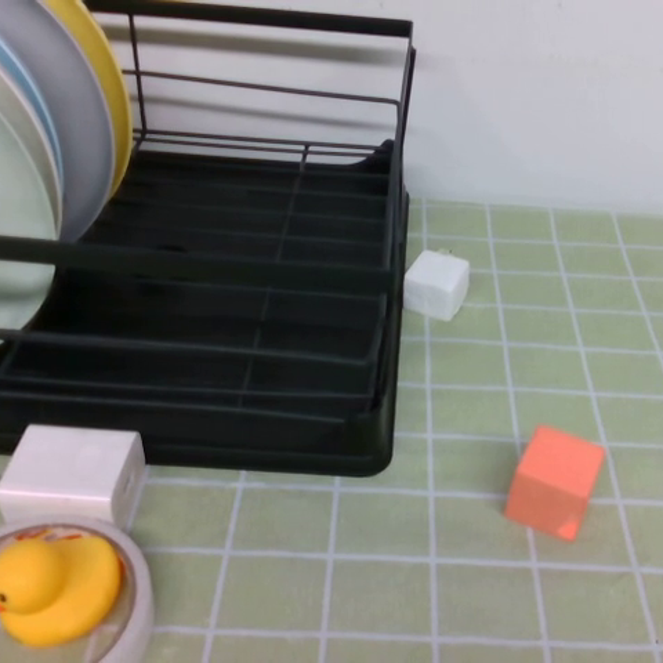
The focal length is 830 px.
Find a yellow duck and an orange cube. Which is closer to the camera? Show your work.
Yellow duck: pixel (51, 587), depth ≈ 35.4 cm
Orange cube: pixel (555, 481), depth ≈ 41.6 cm
Compare the depths: 35.4 < 41.6
Closer: yellow duck
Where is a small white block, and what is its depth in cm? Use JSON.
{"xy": [437, 283], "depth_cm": 54.9}
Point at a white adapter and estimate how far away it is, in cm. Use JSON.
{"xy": [72, 474], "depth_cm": 40.6}
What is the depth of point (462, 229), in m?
0.644
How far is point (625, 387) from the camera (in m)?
0.529
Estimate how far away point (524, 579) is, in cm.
41.7
